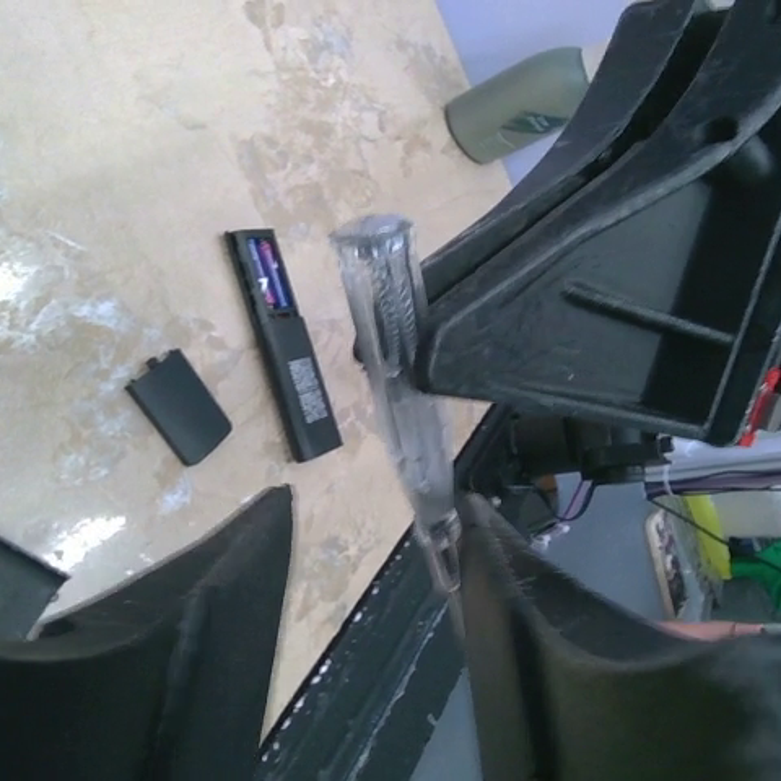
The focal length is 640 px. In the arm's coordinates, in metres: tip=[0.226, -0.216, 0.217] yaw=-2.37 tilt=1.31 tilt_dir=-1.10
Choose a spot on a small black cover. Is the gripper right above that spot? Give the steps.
Small black cover: at (171, 394)
Spot straight below the gripper: (36, 551)
Offset right in the picture ≈ 0.053 m
Offset up in the picture ≈ 0.086 m
Picture right, in the arm's axes = (cos(yaw), sin(yaw)) = (cos(-2.37), sin(-2.37)) = (-0.717, -0.697)
Picture up, in the arm's axes = (-sin(yaw), cos(yaw)) = (0.697, -0.717)
Move = offset right × picture right + offset up × picture up = 0.053 × (-0.717, -0.697) + 0.086 × (0.697, -0.717) = (0.022, -0.099) m
New position = tip + move = (0.226, -0.216) + (0.022, -0.099) = (0.248, -0.315) m
Distance to move = √(0.022² + (-0.099)²) = 0.101 m
Lined up (within 0.02 m)? 0.101 ≥ 0.02, so no
